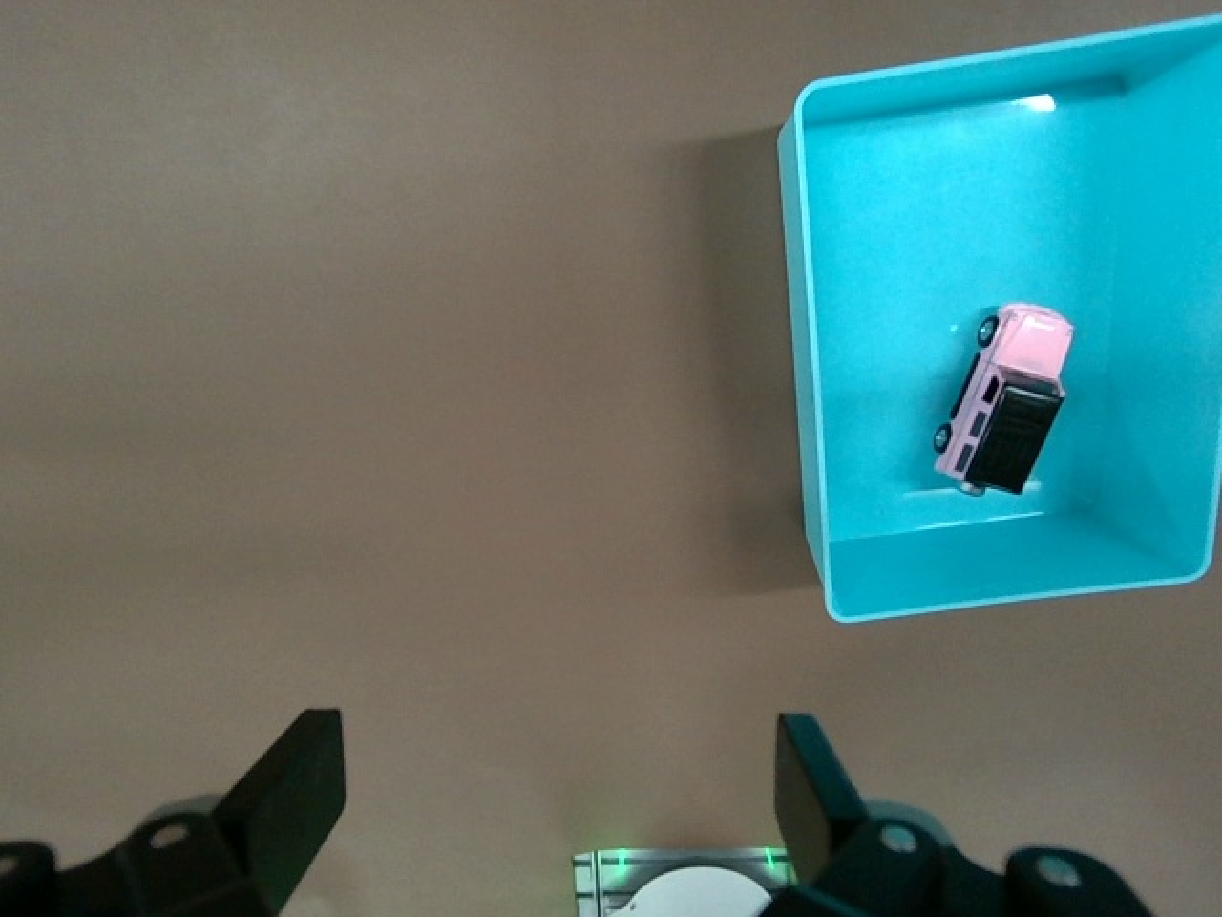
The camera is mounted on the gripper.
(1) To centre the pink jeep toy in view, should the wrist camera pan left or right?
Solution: right
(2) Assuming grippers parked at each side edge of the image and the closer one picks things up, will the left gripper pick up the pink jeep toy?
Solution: no
